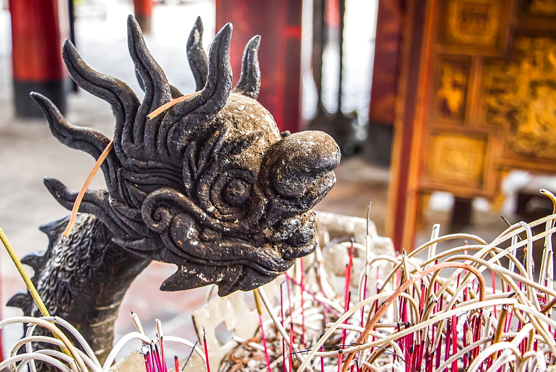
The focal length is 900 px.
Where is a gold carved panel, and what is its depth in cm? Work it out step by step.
Pixel: (457, 159)
Endpoints: (428, 155), (484, 163)
Size in the image = √((484 − 428)² + (163 − 155)²) = 57 px
Actual size ≈ 18.0 cm
Depth = focal length × actual size ÷ size in the image = 900 × 18.0 ÷ 57 = 284.2 cm
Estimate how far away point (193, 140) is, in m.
1.296
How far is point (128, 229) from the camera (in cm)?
134.4
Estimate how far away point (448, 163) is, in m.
2.892
